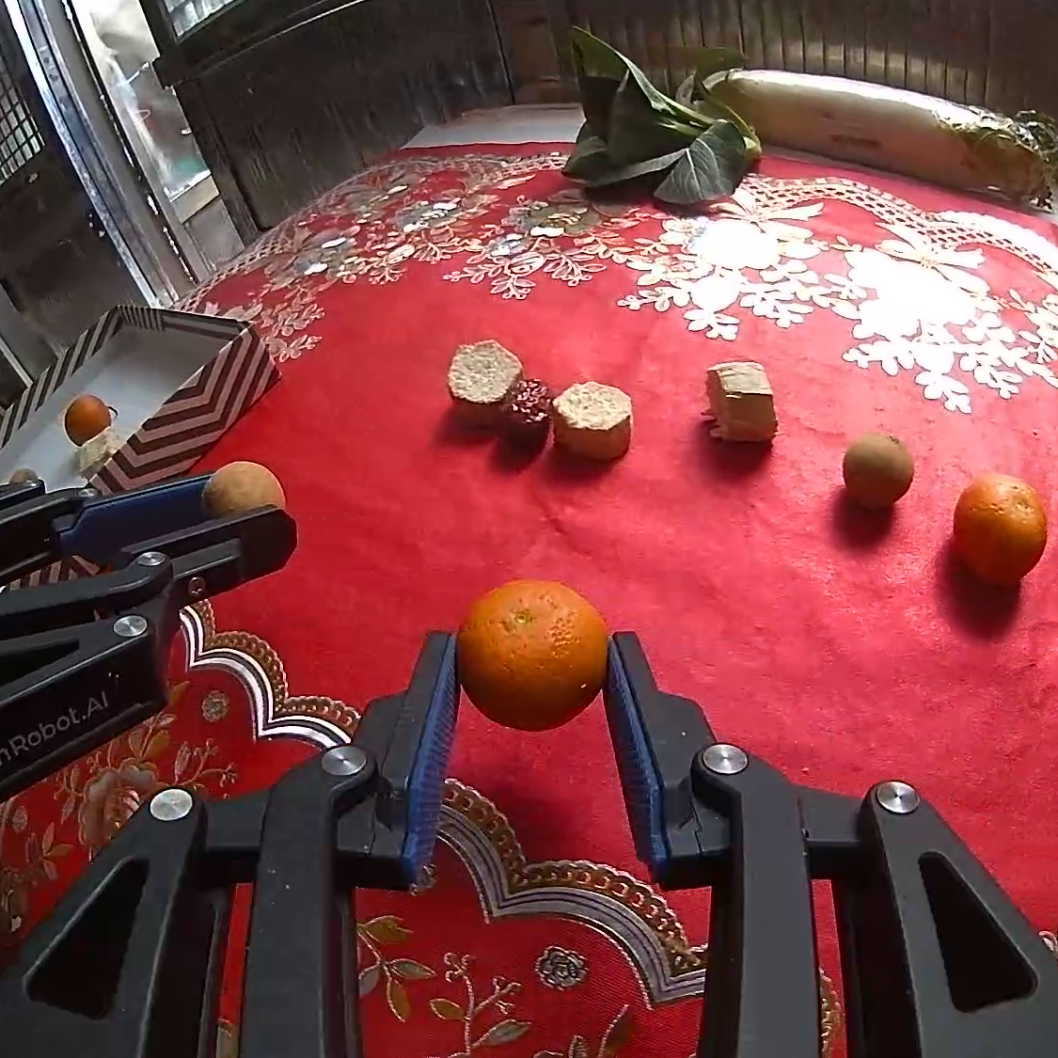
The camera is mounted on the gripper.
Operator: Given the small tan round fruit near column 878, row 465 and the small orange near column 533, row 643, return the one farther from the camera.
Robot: Probably the small tan round fruit.
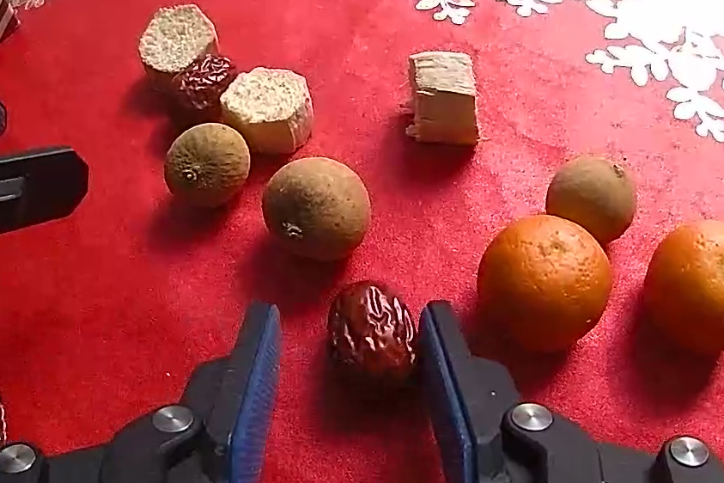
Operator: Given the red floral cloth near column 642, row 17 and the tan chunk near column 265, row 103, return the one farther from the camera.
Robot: Probably the red floral cloth.
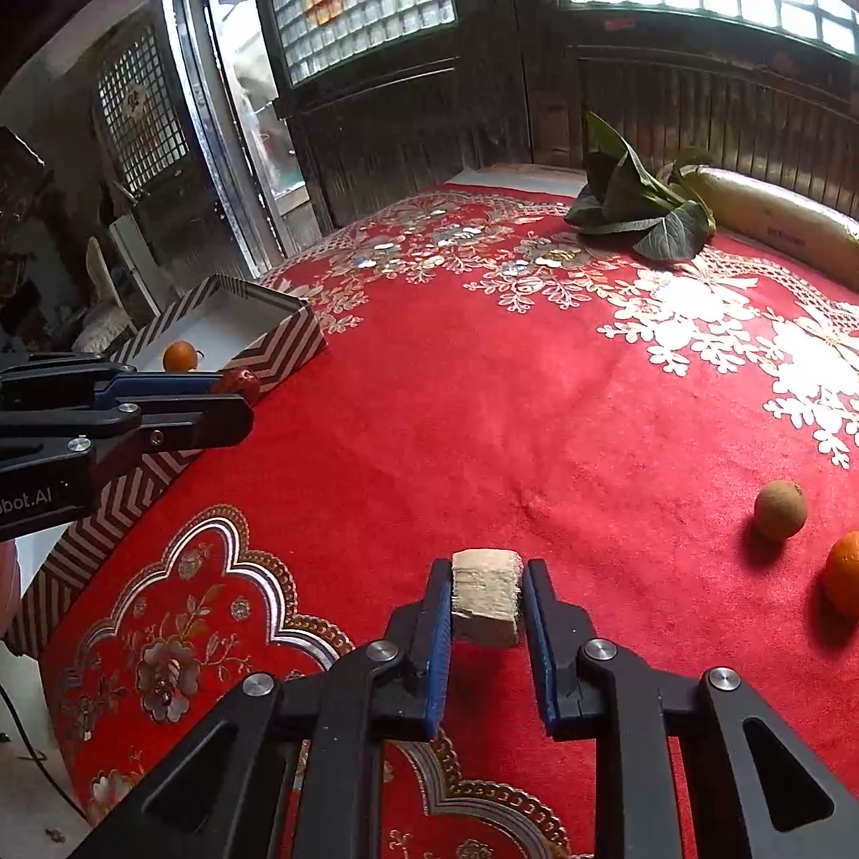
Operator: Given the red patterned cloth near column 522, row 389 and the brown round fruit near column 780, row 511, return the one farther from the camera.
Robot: Probably the red patterned cloth.
